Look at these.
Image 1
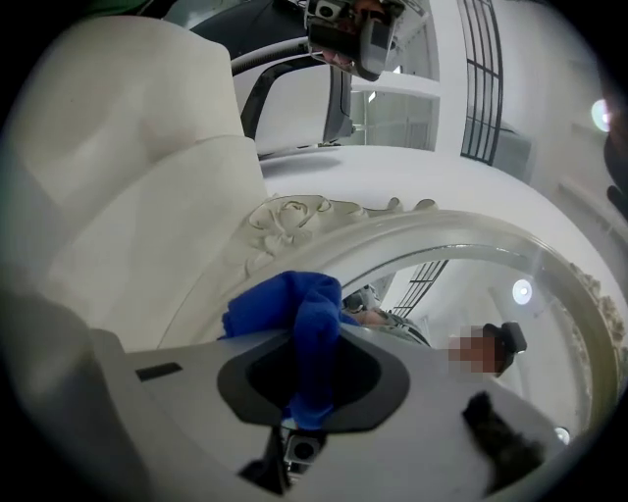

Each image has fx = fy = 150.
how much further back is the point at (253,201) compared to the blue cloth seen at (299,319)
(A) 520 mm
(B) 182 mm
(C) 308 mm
(B) 182 mm
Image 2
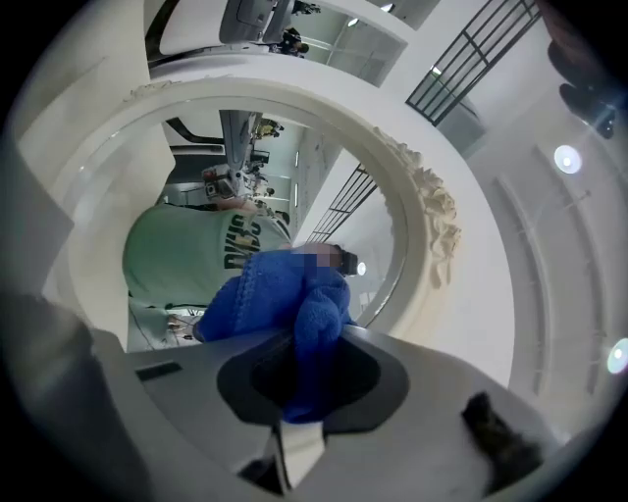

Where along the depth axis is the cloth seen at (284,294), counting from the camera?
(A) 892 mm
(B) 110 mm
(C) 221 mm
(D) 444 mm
(B) 110 mm
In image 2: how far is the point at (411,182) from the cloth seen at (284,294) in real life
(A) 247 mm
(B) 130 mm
(A) 247 mm
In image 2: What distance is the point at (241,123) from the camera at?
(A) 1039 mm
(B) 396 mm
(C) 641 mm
(C) 641 mm
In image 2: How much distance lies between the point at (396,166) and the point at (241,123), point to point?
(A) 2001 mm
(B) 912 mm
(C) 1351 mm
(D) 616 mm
(B) 912 mm
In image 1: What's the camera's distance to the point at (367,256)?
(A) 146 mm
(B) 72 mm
(A) 146 mm
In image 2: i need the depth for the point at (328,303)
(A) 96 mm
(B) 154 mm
(A) 96 mm
